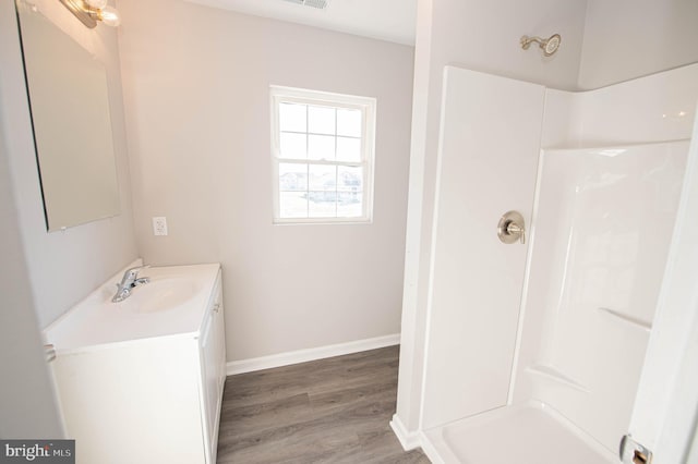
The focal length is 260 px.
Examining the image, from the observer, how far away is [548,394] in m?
1.67

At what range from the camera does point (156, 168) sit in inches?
67.7

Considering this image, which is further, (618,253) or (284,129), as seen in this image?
(284,129)

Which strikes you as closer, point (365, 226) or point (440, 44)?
point (440, 44)

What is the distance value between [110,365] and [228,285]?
1.00 m

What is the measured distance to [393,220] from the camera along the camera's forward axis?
2314 mm

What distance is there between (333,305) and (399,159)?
1.37 meters

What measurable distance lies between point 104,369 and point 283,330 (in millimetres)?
1275

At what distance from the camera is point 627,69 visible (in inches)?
53.7

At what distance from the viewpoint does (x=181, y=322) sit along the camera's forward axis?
1.09 m

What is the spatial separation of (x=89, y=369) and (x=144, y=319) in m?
0.22

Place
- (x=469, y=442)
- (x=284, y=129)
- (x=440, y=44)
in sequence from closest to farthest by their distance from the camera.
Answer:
(x=440, y=44) < (x=469, y=442) < (x=284, y=129)

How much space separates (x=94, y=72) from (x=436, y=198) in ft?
5.86

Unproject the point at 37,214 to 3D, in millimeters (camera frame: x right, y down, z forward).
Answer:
(-1124, -65, 951)

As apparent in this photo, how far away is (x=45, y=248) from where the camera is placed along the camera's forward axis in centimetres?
98

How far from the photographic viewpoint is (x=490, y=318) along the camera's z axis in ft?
5.02

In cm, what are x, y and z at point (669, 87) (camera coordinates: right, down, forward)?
(147, -66, 121)

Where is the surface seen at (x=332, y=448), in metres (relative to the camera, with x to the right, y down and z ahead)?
(-0.10, 1.22, 1.48)

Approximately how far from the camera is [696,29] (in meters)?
1.15

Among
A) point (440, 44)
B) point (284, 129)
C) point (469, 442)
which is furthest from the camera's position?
point (284, 129)

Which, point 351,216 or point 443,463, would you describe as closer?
point 443,463

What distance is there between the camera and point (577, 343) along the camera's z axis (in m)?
1.51

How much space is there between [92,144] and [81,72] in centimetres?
31
